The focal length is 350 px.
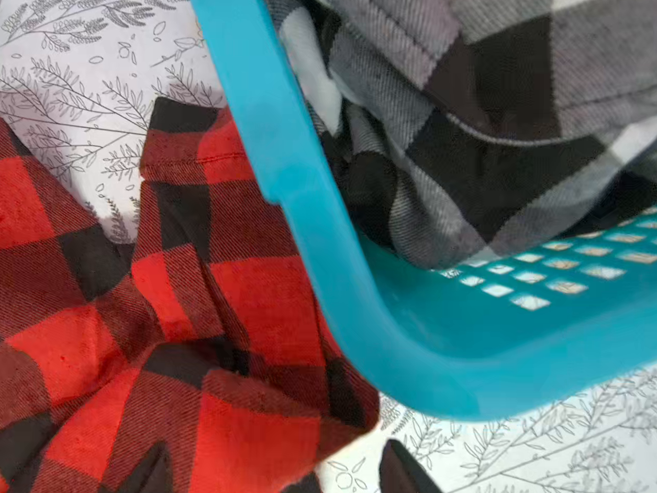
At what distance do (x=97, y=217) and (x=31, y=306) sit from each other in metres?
0.05

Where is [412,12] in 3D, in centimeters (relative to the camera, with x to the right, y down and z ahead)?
(1.9, -5.0, 8.8)

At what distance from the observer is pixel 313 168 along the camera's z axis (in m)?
0.08

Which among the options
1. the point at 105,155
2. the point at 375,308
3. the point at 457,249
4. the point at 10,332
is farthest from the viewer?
the point at 105,155

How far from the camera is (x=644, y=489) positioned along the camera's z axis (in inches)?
7.70

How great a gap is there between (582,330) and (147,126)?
203mm

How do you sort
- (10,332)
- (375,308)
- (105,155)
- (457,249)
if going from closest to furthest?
(375,308)
(457,249)
(10,332)
(105,155)

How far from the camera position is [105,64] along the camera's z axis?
0.19 meters

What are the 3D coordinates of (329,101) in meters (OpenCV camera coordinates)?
(-0.001, -0.048, 0.129)

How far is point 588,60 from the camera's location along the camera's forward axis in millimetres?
96

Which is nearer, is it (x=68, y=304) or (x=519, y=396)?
(x=519, y=396)

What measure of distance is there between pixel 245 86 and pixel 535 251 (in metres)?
0.10

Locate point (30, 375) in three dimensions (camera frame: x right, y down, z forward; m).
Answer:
(-0.143, 0.058, 0.148)

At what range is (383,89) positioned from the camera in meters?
0.11

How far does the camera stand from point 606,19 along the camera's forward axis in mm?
94

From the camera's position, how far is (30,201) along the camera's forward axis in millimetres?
158

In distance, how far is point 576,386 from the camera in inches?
3.43

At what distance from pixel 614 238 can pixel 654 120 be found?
33 mm

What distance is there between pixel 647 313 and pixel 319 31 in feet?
0.38

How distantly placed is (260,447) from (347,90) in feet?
0.42

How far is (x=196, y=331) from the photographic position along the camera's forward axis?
0.530 feet

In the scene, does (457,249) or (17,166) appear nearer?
(457,249)

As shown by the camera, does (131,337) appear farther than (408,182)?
Yes
